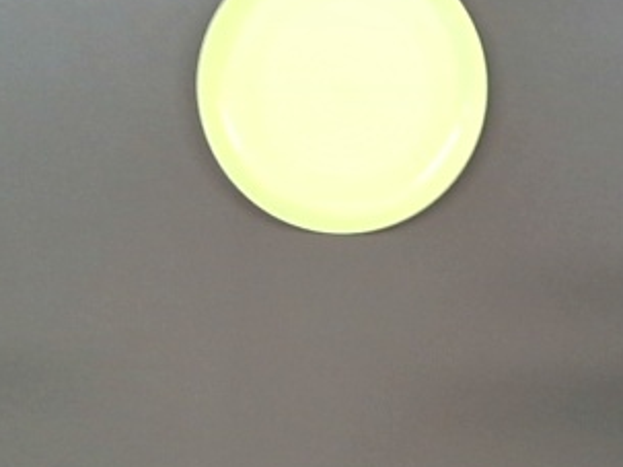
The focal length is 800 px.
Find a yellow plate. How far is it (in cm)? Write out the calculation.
Location: (340, 64)
Edges: (198, 85), (486, 85)
Size in the image = 486 - 198 = 288 px
True size ≈ 18.4 cm
Depth = focal length · true size / size in the image = 800 · 18.4 / 288 = 51.1 cm
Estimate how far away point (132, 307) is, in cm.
55.9
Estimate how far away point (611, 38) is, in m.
0.514
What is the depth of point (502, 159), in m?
0.533
